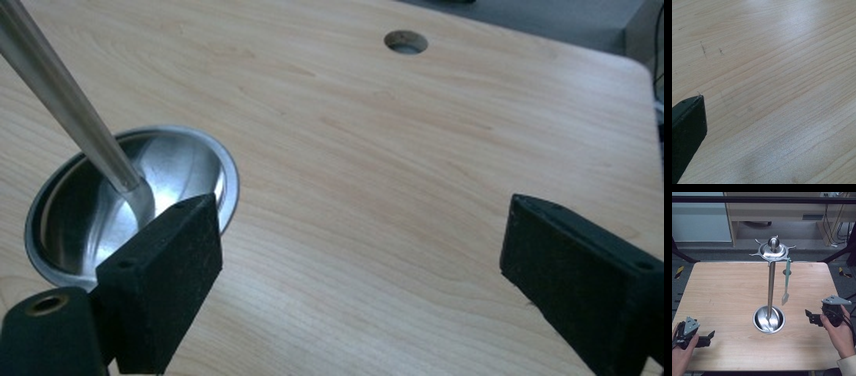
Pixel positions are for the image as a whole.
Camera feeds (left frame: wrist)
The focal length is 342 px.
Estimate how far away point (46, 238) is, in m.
0.23
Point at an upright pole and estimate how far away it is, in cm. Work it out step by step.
Pixel: (63, 103)
Edge pixels: (58, 122), (88, 102)
Size in the image = sqrt((88 - 58)^2 + (122 - 102)^2) = 36 px
True size: about 1.9 cm
Depth = focal length * true size / size in the image = 342 * 1.9 / 36 = 18.0 cm
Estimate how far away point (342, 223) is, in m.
0.24
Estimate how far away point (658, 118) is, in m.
0.35
